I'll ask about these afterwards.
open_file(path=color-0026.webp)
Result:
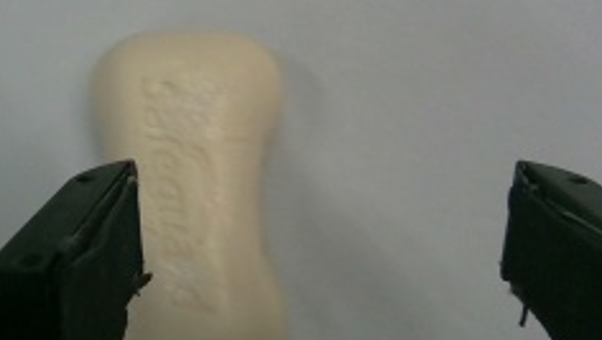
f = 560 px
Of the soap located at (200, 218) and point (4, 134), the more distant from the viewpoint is point (4, 134).
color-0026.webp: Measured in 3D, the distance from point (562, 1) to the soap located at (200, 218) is 139 millimetres.
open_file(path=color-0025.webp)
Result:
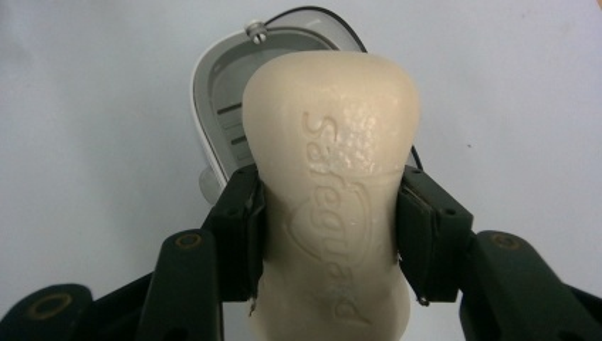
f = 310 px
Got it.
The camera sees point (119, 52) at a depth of 192 millimetres.
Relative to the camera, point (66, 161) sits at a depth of 185 millimetres.
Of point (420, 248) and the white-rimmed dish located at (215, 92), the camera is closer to point (420, 248).
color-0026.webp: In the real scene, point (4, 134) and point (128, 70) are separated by 55 millimetres, point to point.
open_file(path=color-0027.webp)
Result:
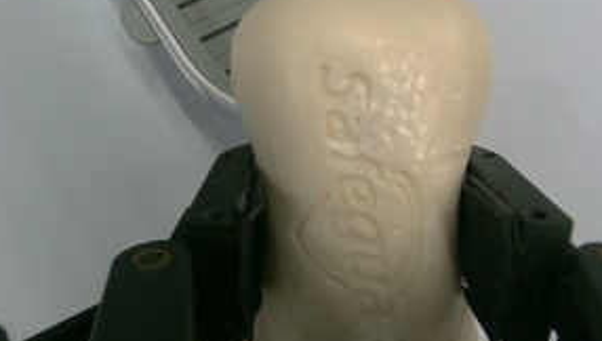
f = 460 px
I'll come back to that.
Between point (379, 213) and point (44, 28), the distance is 206 millimetres.
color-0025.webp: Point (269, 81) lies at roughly 81 millimetres from the camera.
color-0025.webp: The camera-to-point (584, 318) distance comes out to 48 millimetres.
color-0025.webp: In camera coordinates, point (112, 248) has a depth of 182 millimetres.
